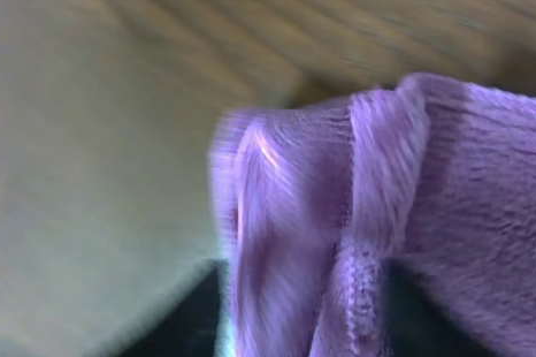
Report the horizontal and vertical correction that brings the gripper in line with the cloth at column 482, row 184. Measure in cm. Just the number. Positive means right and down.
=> (5.7, -1.3)
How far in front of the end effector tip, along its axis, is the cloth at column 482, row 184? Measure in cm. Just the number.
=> 3.0
